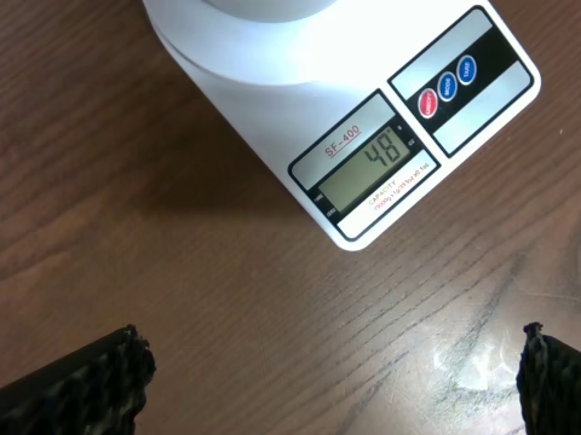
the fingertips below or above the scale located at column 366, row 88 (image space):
below
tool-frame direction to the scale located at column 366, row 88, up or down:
up
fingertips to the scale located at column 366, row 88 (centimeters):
15.8
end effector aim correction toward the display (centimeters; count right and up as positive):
(+2.6, +0.9)
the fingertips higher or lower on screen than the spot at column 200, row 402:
higher
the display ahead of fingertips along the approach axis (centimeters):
14.0
